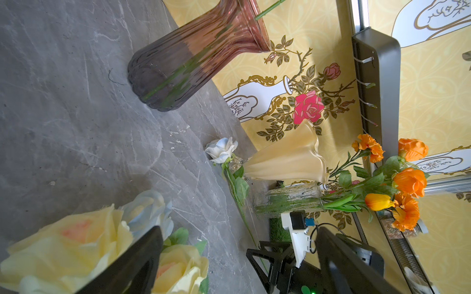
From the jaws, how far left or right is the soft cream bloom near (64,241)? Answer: For the soft cream bloom near (64,241): 11.4 cm left.
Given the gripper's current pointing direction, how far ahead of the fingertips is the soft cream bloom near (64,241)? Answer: About 0.7 cm.
